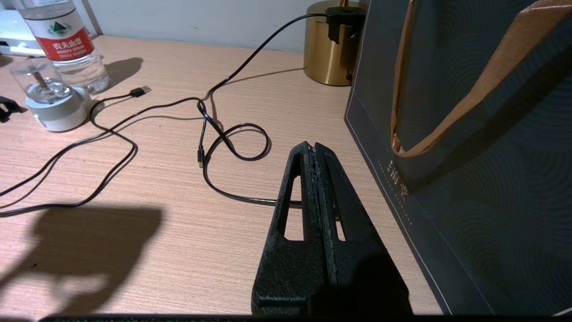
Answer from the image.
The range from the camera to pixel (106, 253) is 28.4 cm.
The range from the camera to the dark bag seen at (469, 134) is 19.6 cm.
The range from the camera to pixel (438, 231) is 24.3 cm.
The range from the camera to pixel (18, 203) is 32.4 cm.
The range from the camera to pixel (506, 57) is 12.6 cm.
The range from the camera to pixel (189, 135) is 40.2 cm.
